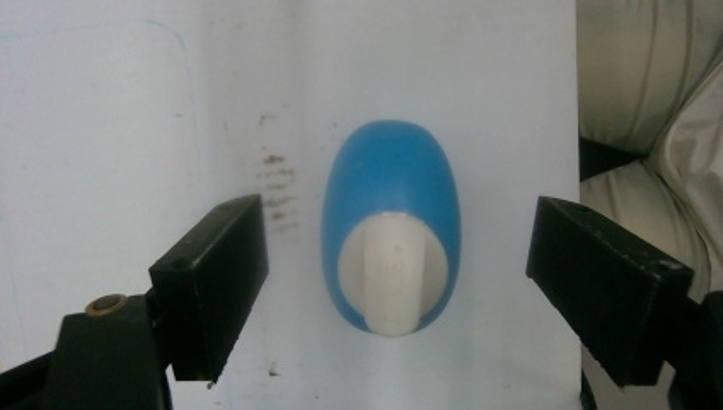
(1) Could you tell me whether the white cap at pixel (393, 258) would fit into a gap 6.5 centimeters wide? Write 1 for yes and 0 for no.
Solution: 1
